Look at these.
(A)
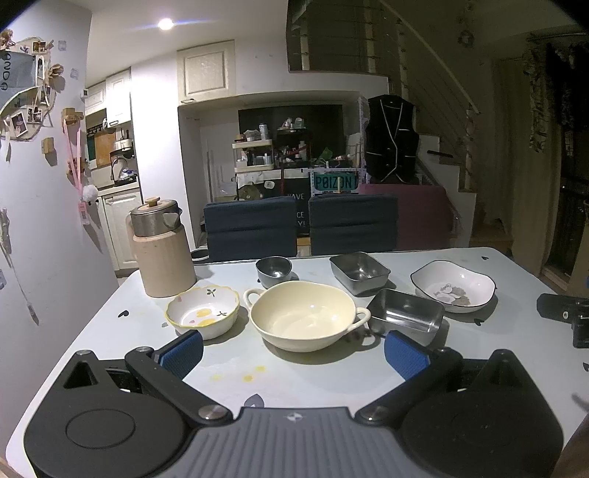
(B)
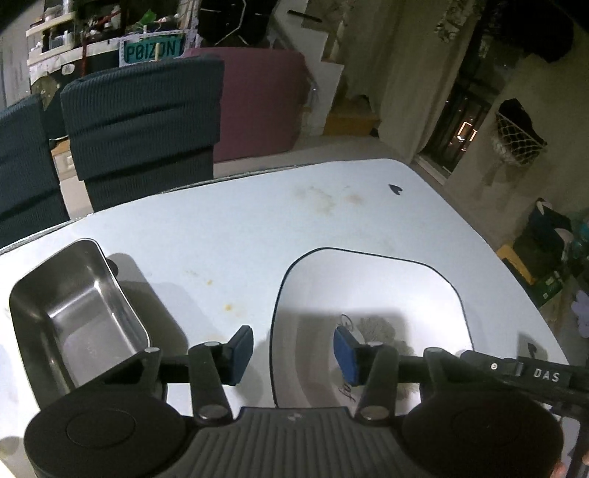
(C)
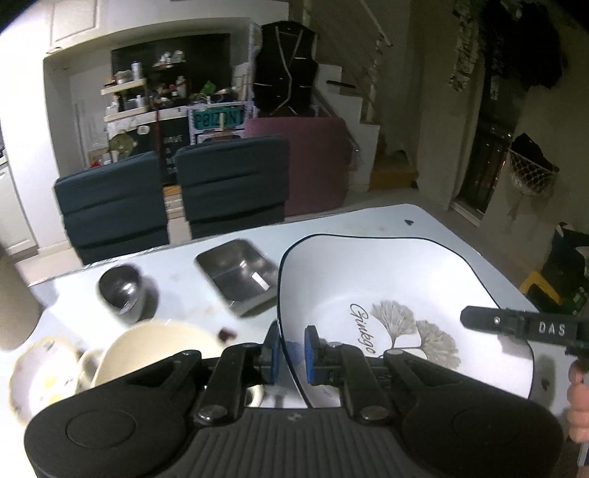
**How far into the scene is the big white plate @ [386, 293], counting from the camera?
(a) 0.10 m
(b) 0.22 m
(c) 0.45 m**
b

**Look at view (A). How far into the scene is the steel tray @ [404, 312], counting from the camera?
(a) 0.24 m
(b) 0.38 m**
b

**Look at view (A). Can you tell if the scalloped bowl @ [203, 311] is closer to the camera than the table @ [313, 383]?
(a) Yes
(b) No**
b

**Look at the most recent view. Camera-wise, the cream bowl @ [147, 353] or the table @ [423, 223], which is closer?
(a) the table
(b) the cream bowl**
b

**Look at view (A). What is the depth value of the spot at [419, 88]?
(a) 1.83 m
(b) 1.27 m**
a

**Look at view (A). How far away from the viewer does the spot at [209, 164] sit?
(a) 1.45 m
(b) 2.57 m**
b

